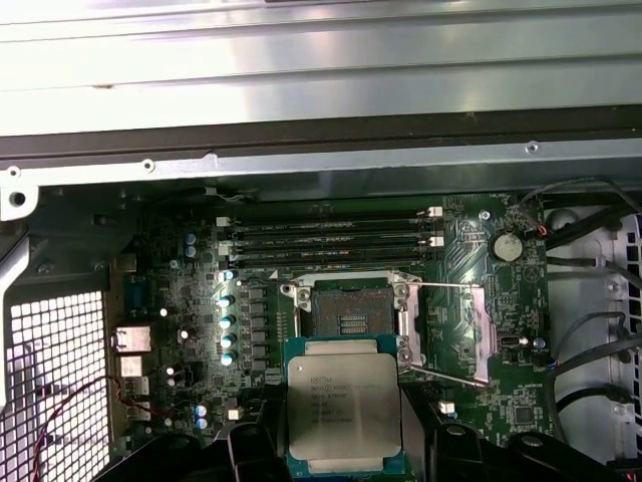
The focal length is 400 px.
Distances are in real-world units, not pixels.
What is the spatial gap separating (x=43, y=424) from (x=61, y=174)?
13.7 centimetres

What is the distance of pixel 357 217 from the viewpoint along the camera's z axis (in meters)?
0.288

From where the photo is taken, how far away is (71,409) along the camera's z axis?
22.1 cm

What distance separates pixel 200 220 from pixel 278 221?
0.058 metres

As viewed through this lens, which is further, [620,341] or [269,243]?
[269,243]

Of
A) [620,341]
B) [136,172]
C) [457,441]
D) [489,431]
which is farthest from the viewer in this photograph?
[489,431]

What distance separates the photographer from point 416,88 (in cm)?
30.1

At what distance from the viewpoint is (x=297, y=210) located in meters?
0.290

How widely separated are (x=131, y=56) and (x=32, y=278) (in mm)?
209

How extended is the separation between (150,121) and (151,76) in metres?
0.035

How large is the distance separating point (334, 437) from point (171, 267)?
0.641 ft

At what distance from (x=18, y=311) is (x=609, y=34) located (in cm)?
42.3

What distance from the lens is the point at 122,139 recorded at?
143 mm

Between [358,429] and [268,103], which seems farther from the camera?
[268,103]

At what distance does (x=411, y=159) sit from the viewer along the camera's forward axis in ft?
0.465

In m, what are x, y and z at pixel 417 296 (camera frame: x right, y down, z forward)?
(0.069, 0.036, 0.282)

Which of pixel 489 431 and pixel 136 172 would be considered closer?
pixel 136 172

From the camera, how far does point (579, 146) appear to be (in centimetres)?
14.1

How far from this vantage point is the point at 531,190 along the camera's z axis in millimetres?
283

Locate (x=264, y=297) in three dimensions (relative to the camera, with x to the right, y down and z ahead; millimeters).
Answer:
(-41, 38, 290)

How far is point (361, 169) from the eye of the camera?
0.470 feet

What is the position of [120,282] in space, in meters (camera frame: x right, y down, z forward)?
(-0.139, 0.025, 0.274)

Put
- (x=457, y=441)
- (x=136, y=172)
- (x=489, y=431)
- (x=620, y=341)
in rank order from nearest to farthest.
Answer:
(x=457, y=441)
(x=136, y=172)
(x=620, y=341)
(x=489, y=431)
